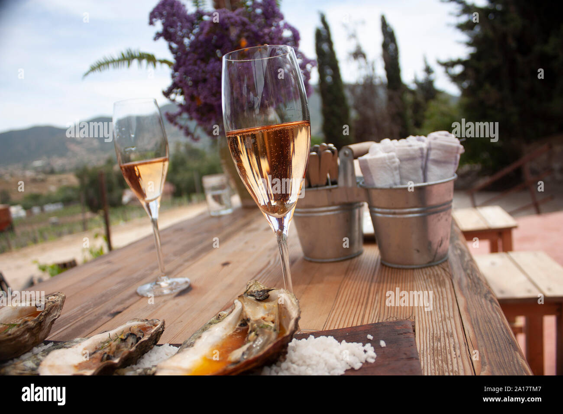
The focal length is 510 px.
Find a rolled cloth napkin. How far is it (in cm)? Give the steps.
Pixel: (442, 156)
Edge pixels: (436, 180), (448, 132)
Apparent size = sqrt((448 - 436)^2 + (180 - 132)^2) = 49 px
Physical size: about 5.9 cm
Distance = focal length * physical size / apparent size = 510 * 5.9 / 49 = 61.4 cm
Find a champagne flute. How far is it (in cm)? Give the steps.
Pixel: (267, 131)
Edge pixels: (257, 46), (291, 292)
Apparent size = sqrt((291 - 257)^2 + (292 - 46)^2) = 248 px
Physical size: about 20.4 cm
Distance = focal length * physical size / apparent size = 510 * 20.4 / 248 = 42.0 cm
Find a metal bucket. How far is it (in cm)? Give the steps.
Pixel: (412, 222)
Edge pixels: (396, 267), (427, 182)
Apparent size = sqrt((427 - 396)^2 + (267 - 182)^2) = 90 px
Physical size: about 10.6 cm
Distance = focal length * physical size / apparent size = 510 * 10.6 / 90 = 60.1 cm
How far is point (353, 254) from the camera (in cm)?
67.4
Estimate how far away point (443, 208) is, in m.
0.608
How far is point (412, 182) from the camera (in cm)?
60.4
